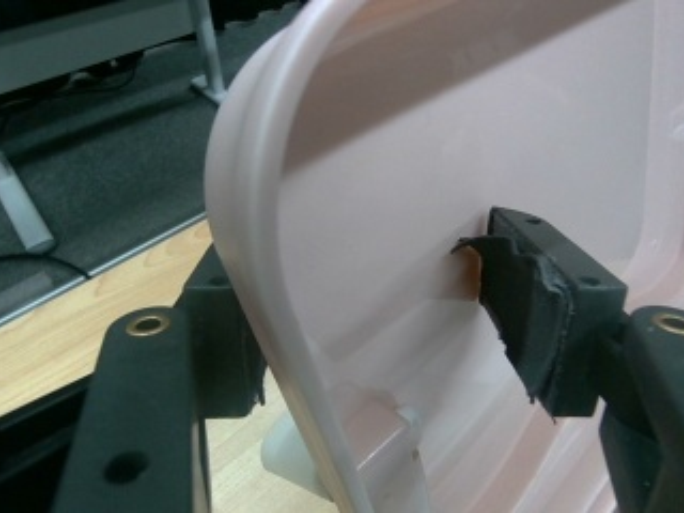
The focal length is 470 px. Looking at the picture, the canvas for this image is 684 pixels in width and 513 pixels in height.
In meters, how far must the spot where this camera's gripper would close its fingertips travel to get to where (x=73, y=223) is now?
1.463

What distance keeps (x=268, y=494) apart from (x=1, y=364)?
205 mm

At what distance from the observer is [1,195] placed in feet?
4.490

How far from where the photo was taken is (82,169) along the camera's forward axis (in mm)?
1499

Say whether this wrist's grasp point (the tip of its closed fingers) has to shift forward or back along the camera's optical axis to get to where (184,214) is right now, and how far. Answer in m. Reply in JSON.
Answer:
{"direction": "forward", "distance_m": 1.270}

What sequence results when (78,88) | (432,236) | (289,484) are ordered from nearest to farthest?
(432,236) → (289,484) → (78,88)

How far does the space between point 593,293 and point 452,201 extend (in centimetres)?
5.6

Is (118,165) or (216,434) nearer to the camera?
(216,434)

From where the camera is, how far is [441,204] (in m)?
0.126

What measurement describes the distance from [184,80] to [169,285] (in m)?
1.775

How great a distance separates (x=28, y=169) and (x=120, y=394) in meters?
1.760

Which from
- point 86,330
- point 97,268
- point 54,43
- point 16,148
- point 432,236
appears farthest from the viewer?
point 16,148

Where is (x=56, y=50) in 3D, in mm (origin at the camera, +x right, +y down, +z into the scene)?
(-853, -618, 1395)

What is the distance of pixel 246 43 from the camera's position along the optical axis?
2153 millimetres

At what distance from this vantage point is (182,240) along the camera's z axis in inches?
15.59

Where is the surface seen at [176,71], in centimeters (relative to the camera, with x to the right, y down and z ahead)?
(-68.8, -76.9, 193.6)

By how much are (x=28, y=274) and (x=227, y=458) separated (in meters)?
1.212

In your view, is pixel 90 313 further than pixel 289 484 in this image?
Yes

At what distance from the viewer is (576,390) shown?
0.276 ft

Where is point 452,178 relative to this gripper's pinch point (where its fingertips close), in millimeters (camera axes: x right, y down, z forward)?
(23, -17, 20)

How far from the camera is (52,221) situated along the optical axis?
1.349 m

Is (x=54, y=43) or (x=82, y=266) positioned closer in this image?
(x=82, y=266)

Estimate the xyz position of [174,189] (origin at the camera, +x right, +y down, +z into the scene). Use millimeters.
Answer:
(-521, -209, 1451)

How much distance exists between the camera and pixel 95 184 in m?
1.455

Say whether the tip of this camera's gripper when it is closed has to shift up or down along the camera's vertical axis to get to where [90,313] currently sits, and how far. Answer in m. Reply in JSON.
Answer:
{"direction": "down", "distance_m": 0.046}

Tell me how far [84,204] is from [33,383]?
1.254m

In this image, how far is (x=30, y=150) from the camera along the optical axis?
155.6cm
